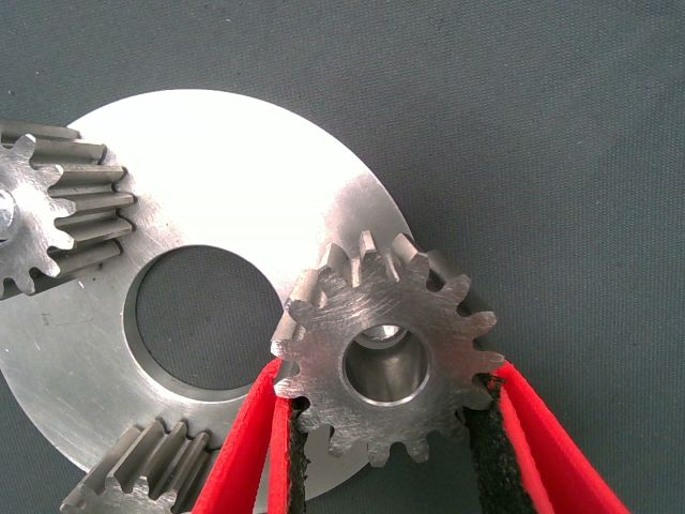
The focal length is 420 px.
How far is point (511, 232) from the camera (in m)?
0.123
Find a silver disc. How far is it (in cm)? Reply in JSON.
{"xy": [231, 174], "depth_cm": 11.3}
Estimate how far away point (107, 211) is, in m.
0.108
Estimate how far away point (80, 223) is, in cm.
10.0
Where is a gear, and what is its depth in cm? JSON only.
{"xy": [379, 347], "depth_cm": 9.3}
